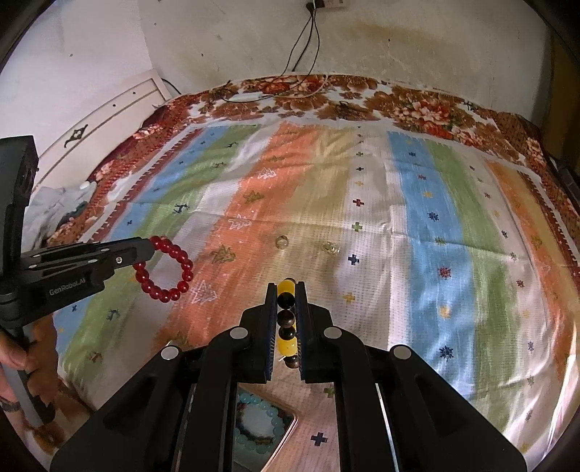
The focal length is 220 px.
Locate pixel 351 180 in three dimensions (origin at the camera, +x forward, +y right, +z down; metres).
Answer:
(0.411, 0.121, -0.110)

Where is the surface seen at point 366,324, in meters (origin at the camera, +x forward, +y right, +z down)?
(0.242, 0.092, 0.103)

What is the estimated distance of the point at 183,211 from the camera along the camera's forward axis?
1.339ft

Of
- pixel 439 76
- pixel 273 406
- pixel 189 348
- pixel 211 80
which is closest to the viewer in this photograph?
pixel 273 406

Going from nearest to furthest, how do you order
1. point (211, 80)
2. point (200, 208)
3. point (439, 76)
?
point (200, 208), point (439, 76), point (211, 80)

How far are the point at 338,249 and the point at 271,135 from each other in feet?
1.339

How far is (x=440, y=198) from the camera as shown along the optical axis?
36.3cm

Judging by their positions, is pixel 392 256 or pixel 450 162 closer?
pixel 392 256

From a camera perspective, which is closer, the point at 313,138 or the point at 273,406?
the point at 273,406

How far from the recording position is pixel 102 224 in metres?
0.424

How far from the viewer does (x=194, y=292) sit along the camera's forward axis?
0.290 meters

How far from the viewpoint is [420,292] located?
257 mm

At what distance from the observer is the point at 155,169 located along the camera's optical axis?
55.2 cm

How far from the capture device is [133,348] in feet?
0.743

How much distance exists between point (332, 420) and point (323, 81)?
3.409 ft

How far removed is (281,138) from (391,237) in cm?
39.2

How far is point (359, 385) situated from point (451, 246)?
34.2cm

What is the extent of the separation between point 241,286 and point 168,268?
133 mm

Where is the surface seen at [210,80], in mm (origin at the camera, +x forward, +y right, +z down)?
(899, -413, -824)

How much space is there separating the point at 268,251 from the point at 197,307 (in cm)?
13.2

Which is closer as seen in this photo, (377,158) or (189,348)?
(189,348)

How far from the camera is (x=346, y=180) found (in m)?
0.416

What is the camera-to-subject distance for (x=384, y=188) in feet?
1.262
